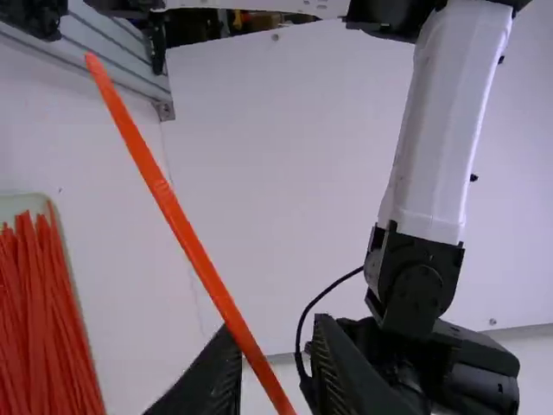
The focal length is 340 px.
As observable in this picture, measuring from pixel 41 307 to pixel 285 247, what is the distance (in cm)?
52.4

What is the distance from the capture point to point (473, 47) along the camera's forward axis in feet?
0.791

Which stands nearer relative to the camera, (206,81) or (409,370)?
(409,370)

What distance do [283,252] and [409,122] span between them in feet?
1.894

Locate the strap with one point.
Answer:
(174,217)

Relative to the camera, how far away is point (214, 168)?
78.6cm

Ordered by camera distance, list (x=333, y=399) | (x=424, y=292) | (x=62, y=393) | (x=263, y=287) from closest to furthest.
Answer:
(x=333, y=399)
(x=424, y=292)
(x=62, y=393)
(x=263, y=287)

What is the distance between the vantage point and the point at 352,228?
79.4cm

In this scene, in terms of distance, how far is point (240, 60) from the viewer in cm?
75.1

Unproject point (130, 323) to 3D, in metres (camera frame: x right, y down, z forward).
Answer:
(-0.238, 0.182, 0.545)

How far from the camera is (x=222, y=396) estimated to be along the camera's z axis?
0.066 metres

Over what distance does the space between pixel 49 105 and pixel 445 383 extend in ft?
1.719

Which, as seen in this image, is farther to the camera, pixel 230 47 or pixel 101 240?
pixel 230 47

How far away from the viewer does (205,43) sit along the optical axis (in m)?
0.748

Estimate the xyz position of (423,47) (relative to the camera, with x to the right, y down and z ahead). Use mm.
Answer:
(116, -130, 267)

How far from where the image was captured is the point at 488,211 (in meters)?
0.768

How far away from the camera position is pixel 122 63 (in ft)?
1.838

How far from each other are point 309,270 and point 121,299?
1.413 ft
